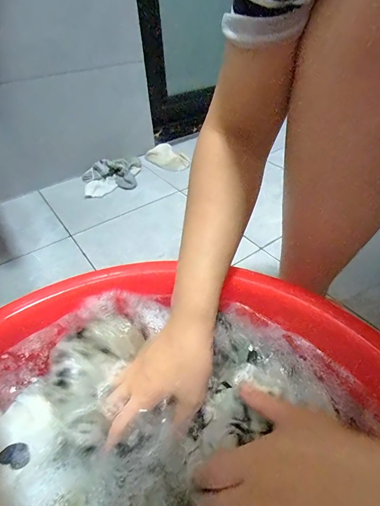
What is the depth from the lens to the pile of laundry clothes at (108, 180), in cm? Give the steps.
Edges: (81, 179), (141, 169)
Real size across the line of sight ≈ 16.5 cm
Size in pixels = sqrt((141 - 81)^2 + (179 - 169)^2) = 61 px
Focal length ≈ 310 px
Distance = focal length * real size / size in pixels = 310 * 16.5 / 61 = 83.9 cm
